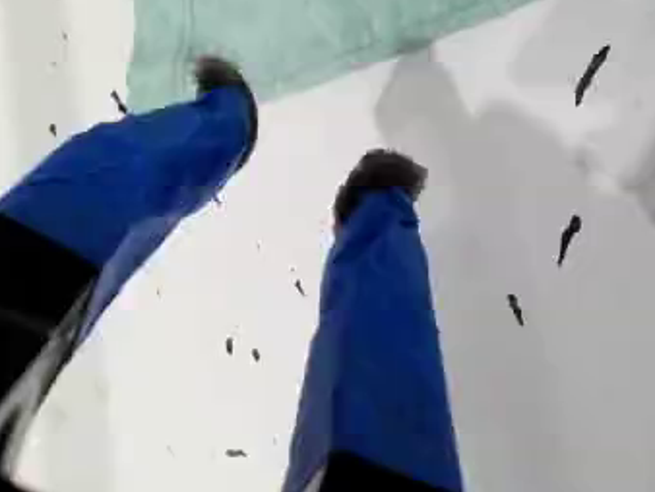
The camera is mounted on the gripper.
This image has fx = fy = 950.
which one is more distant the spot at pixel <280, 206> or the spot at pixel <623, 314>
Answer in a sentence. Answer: The spot at pixel <280, 206> is deeper.
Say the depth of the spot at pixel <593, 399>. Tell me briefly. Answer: 15.9 cm from the camera.
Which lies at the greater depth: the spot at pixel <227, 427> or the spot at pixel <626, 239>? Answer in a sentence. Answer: The spot at pixel <227, 427> is the farther one.
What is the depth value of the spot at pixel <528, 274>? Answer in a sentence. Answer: The spot at pixel <528, 274> sits about 16.3 cm away.
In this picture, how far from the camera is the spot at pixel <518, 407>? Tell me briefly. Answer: Around 16.8 cm.
